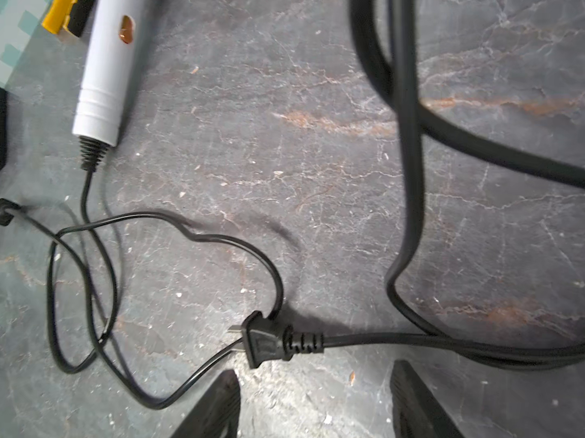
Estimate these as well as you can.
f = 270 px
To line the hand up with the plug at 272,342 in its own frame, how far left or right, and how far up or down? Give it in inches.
left: 0.9; down: 1.1
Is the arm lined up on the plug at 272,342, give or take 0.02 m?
No
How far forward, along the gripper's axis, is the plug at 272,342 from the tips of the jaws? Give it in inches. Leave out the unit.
1.9
